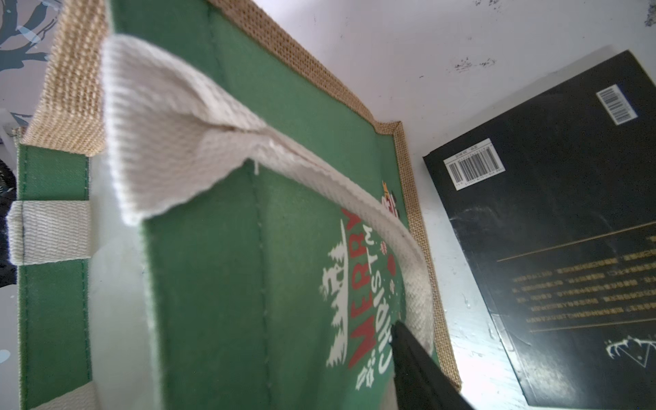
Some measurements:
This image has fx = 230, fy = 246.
<question>To reach the black book @ (545, 181), how far do I go left or right, up or down, forward or back? Reply in plain English.</question>
<answer>6.6 inches right, 0.9 inches up and 4.1 inches forward to reach the black book @ (545, 181).</answer>
<question>To reach the barcode @ (472, 165), how far do I go left or right, up or down, forward or back? Reply in plain English.</question>
<answer>5.0 inches right, 1.0 inches up and 5.2 inches forward to reach the barcode @ (472, 165).</answer>
